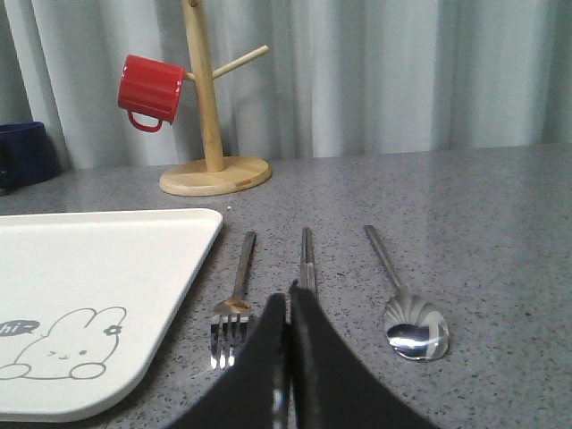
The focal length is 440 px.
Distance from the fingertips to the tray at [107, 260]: thirty-one centimetres.
